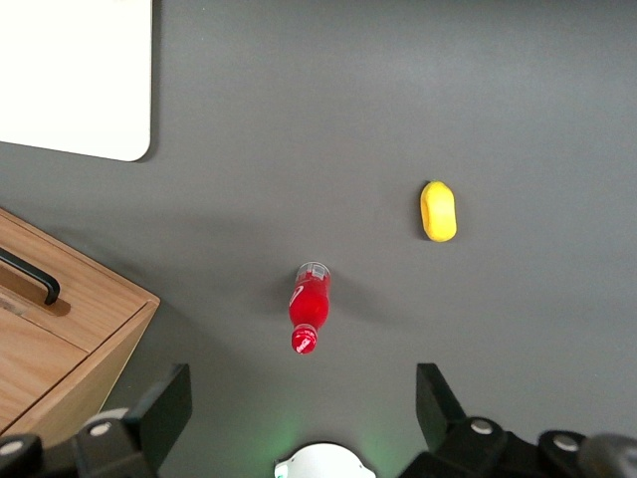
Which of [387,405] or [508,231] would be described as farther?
[387,405]

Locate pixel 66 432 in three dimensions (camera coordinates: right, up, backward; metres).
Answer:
(-0.341, -0.257, -0.504)

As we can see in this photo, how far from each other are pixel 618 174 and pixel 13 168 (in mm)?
881

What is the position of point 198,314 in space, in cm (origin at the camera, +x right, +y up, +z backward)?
(-20.4, -12.2, -62.6)

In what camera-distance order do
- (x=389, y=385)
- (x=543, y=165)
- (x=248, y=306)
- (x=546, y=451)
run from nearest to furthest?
1. (x=546, y=451)
2. (x=543, y=165)
3. (x=248, y=306)
4. (x=389, y=385)

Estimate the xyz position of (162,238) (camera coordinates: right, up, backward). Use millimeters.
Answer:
(-247, 1, -588)

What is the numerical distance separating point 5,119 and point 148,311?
33.8 centimetres

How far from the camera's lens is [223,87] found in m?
0.520

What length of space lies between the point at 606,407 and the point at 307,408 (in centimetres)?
52.6

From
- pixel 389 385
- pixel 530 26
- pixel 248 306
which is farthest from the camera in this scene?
pixel 389 385

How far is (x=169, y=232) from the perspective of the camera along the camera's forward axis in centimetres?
58.5

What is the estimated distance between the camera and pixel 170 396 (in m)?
0.123

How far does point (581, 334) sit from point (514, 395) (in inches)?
6.05

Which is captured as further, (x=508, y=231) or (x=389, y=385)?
(x=389, y=385)

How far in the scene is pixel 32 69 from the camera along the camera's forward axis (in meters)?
0.517

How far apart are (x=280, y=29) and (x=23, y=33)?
34.0cm

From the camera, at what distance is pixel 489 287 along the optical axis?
60.1cm

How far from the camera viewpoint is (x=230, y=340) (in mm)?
639

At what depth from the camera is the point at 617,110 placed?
519mm

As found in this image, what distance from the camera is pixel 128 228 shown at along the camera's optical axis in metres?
0.584

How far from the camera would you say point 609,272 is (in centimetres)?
59.0

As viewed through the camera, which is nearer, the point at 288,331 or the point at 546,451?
the point at 546,451

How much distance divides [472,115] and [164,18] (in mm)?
429
